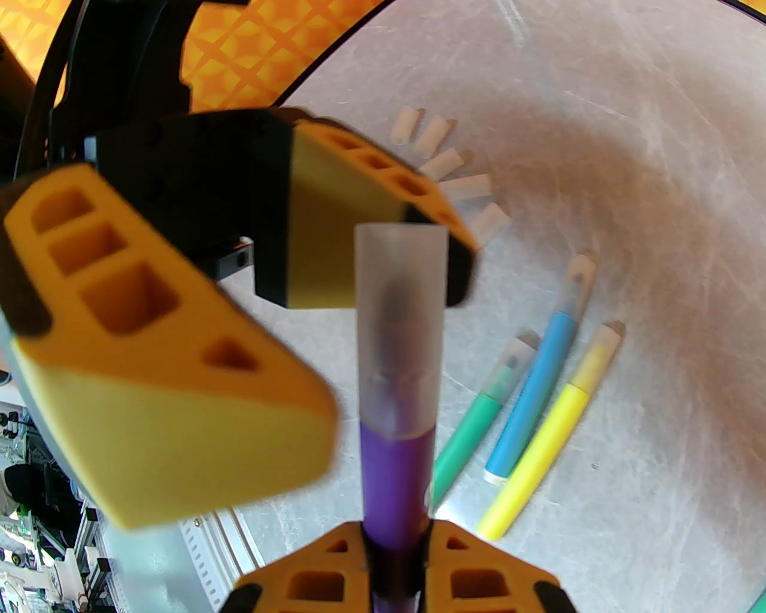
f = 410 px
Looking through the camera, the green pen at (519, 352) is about 22.0cm away.
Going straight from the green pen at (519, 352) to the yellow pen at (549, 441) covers 5.5cm.
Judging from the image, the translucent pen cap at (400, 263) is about 3.6cm long.
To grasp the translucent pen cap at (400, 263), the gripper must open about 1.4cm.
